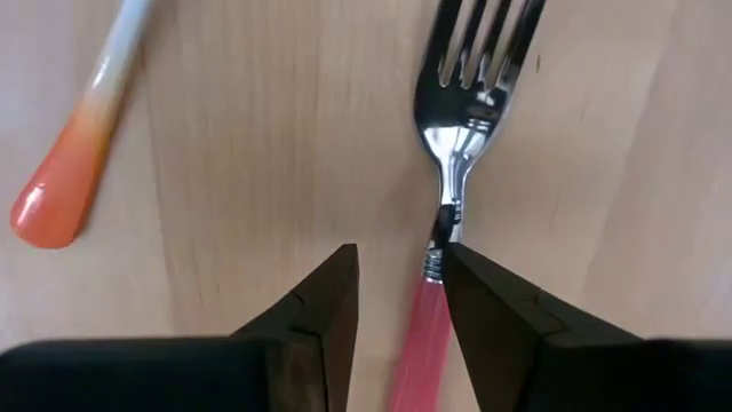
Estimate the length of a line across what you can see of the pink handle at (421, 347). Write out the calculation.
True size ≈ 1.6 cm
Edges: (403, 344), (446, 353)
Apparent size = √((446 - 403)² + (353 - 344)²) = 44 px
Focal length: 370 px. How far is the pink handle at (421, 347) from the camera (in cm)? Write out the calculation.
Depth = focal length × true size / apparent size = 370 × 1.6 / 44 = 13.5 cm
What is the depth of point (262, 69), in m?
0.099
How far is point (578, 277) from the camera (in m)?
0.126
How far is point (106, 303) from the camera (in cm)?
12.3
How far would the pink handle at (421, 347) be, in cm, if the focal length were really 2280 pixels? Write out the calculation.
Depth = focal length × true size / apparent size = 2280 × 1.6 / 44 = 82.9 cm
